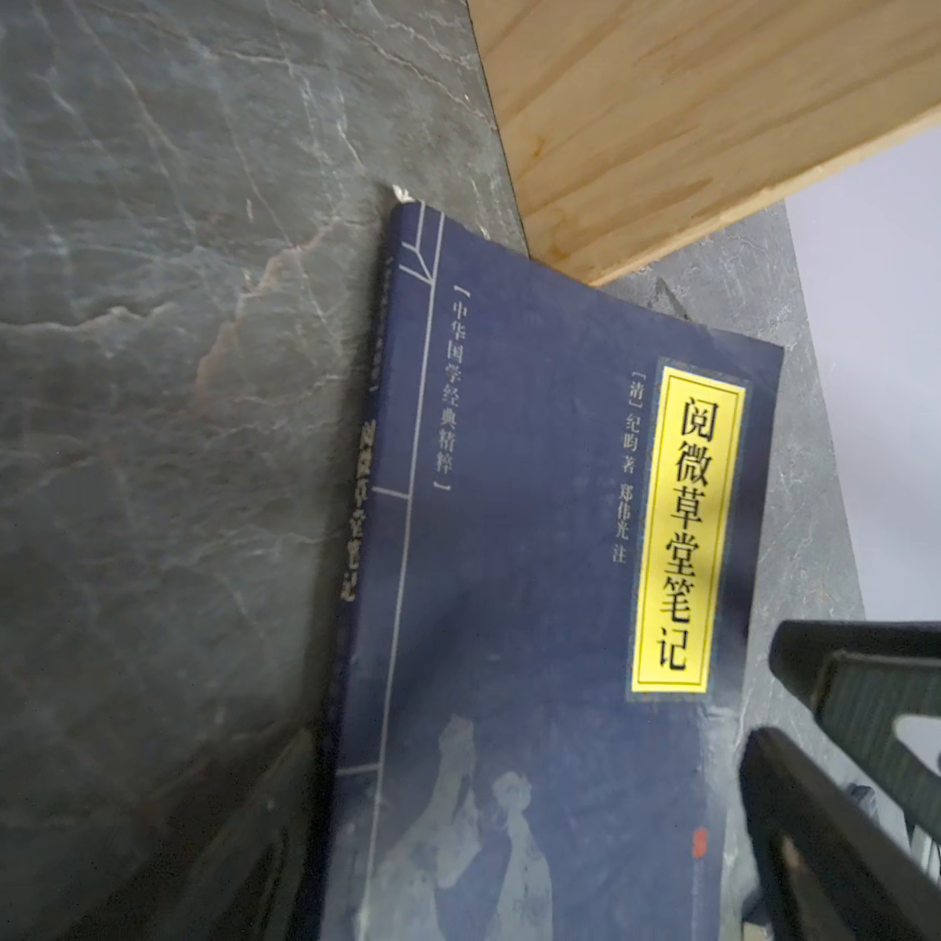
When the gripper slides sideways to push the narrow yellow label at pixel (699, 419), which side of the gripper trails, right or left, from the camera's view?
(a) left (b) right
(a)
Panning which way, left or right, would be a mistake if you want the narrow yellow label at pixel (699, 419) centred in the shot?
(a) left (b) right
(a)
